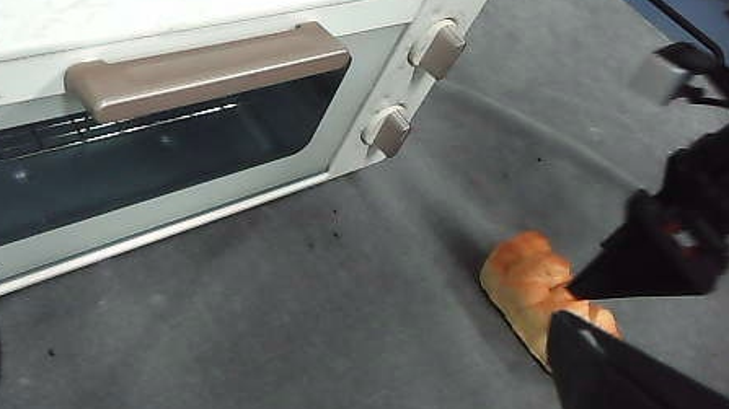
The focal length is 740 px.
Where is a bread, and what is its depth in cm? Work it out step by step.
Position in the image: (535, 285)
Opposite edges: (510, 328), (572, 280)
Size in the image = √((572 - 510)² + (328 - 280)²) = 78 px
True size ≈ 5.5 cm
Depth = focal length × true size / size in the image = 740 × 5.5 / 78 = 52.2 cm
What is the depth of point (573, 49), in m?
0.830
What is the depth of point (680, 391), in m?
0.091
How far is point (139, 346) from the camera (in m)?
0.430
